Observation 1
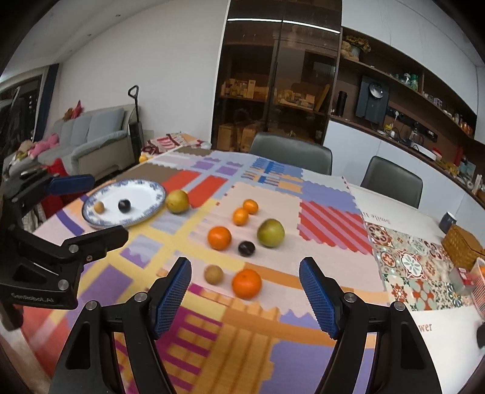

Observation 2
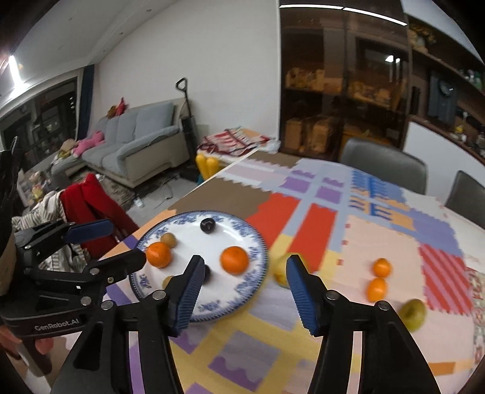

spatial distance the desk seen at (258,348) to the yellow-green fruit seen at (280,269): 4.0 inches
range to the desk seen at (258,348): 6.7 inches
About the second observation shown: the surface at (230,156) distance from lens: 49.0 inches
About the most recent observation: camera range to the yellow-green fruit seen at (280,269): 8.7 inches
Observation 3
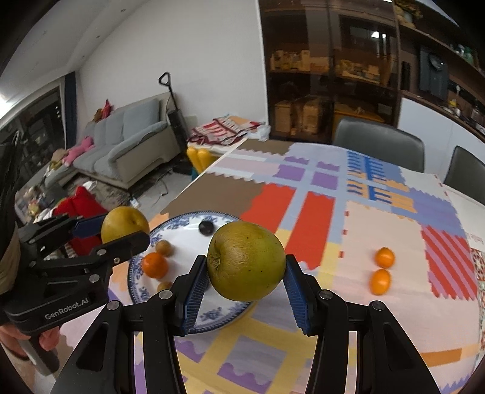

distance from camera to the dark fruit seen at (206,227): 11.7 inches
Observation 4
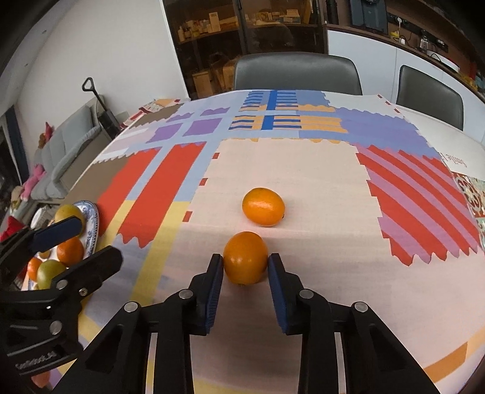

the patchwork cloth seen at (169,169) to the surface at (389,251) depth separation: 4.5 inches
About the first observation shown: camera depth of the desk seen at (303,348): 6.9 inches
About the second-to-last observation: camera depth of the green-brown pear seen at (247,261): 3.5 inches
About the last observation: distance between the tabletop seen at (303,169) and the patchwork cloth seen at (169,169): 6.7 inches
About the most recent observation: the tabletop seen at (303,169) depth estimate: 7.7 inches
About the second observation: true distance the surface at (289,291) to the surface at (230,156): 44.5 inches
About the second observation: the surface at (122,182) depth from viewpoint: 66.1 inches
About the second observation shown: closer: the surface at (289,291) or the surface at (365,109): the surface at (289,291)
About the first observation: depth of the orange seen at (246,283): 8.8 inches
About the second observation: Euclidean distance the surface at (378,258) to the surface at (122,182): 83.9 inches
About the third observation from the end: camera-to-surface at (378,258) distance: 9.2 inches
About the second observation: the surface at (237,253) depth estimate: 9.6 inches
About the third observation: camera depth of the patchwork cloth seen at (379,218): 11.7 inches
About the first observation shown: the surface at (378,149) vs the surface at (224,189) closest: the surface at (224,189)
